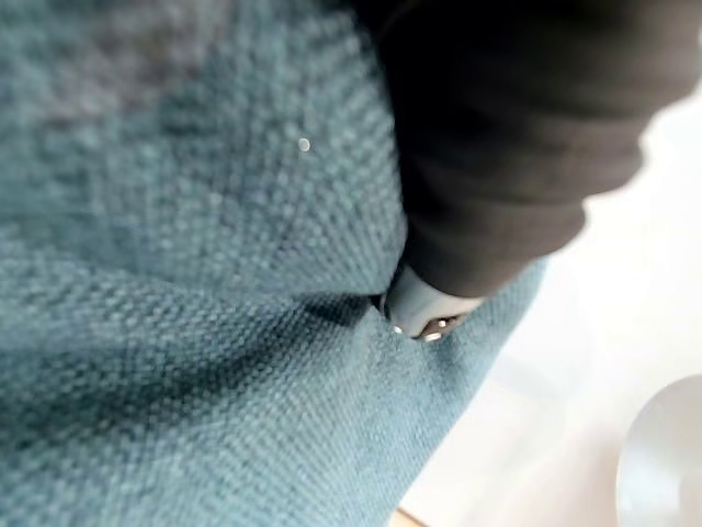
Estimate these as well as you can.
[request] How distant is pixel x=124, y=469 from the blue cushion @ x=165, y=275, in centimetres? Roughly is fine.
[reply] 4 cm
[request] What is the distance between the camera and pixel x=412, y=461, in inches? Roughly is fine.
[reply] 5 in
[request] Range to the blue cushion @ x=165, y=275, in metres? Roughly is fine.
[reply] 0.06 m
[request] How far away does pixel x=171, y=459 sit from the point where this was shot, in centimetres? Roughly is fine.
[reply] 7 cm
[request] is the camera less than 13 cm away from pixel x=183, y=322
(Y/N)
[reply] Y
